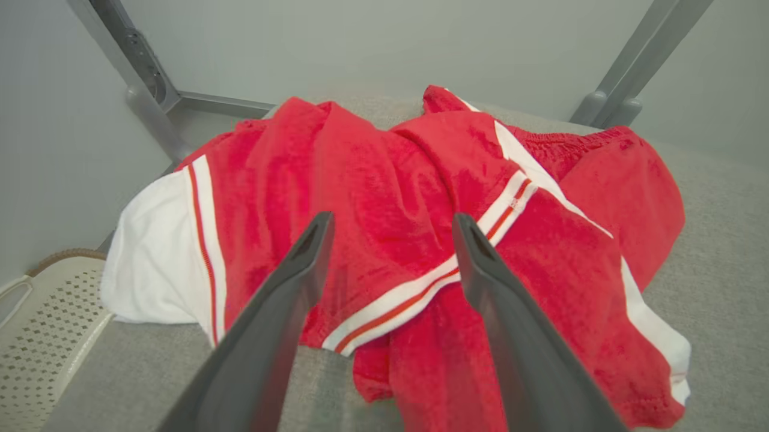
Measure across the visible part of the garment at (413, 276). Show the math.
Physical span ≈ 18.4 cm
Opposite edges: (373, 397), (469, 111)
Span in pixels = √((469 − 373)² + (397 − 111)²) = 302 px
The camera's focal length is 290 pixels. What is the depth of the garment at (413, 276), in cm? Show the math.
Distance = focal length × physical span ÷ span in pixels = 290 × 18.4 ÷ 302 = 17.7 cm
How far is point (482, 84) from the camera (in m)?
0.573
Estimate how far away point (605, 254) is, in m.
0.149
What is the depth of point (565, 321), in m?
0.138
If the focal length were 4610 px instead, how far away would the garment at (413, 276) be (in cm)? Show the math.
Distance = focal length × physical span ÷ span in pixels = 4610 × 18.4 ÷ 302 = 280.9 cm
